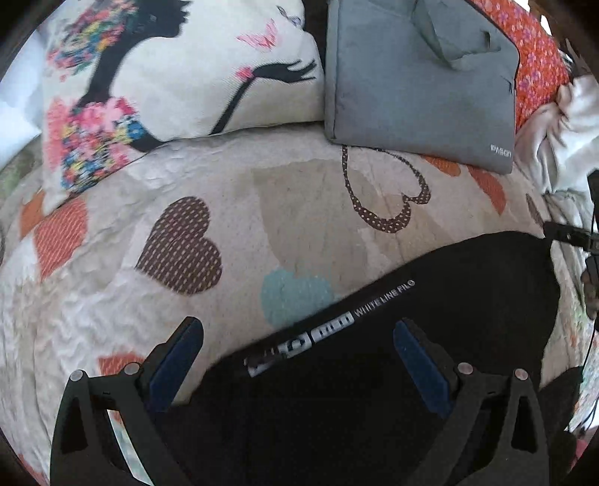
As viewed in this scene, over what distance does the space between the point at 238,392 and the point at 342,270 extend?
113mm

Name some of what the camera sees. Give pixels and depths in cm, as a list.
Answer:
- white printed waistband strip (330, 329): 14.6 cm
- printed cushion (169, 75): 13.1 cm
- heart-print bedspread (262, 209): 18.5 cm

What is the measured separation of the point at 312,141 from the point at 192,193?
0.136 meters

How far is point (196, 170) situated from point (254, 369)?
0.574ft

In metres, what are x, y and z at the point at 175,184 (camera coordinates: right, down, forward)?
(-0.112, -0.061, 0.181)

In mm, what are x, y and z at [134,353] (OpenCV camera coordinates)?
(-119, 74, 123)

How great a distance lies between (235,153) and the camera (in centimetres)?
20.6

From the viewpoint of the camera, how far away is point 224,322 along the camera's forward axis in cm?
14.6

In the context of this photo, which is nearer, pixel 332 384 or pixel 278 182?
pixel 332 384

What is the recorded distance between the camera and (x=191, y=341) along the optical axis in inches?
3.74

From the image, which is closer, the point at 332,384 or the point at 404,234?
the point at 332,384

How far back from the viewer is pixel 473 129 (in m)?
0.228

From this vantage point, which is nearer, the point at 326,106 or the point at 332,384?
the point at 332,384

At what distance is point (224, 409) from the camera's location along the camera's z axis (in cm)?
11.2

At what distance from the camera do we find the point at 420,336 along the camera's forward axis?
86mm

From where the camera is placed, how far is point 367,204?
0.653 feet

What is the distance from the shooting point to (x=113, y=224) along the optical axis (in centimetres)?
15.8

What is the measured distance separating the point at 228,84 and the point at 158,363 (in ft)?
0.695
